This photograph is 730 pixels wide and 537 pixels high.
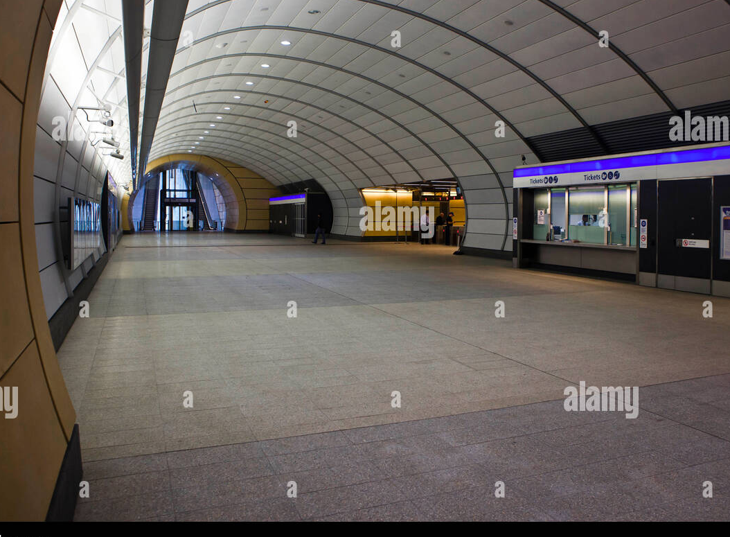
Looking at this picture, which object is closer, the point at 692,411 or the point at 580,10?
the point at 692,411

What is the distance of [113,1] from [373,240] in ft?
104

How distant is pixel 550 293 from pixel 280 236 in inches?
1590

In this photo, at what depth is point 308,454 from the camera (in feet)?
15.1

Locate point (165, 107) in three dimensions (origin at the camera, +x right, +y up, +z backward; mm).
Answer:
(-9218, 7473, -27939)

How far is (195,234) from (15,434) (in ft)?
182

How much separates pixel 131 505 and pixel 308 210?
1771 inches

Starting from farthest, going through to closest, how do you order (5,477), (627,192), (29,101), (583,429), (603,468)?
1. (627,192)
2. (583,429)
3. (603,468)
4. (29,101)
5. (5,477)

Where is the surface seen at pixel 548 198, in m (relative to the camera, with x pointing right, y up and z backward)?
(6.25, 2.37, -19.80)

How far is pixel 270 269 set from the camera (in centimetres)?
2035

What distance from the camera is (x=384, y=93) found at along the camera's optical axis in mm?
24828

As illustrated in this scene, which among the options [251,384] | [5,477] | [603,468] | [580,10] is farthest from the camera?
[580,10]

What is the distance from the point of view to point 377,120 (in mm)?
28850

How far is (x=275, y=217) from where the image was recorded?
194 ft

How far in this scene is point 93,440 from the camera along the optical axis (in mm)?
4942

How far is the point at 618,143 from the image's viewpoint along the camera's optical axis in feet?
62.1

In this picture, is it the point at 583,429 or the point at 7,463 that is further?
the point at 583,429

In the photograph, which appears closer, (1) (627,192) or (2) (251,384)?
(2) (251,384)

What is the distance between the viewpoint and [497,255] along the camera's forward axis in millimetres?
26597

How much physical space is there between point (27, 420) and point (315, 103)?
27641 mm

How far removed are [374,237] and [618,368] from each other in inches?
1369

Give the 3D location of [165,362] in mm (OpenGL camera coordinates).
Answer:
(-2515, -1181, -7718)

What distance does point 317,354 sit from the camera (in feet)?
26.3
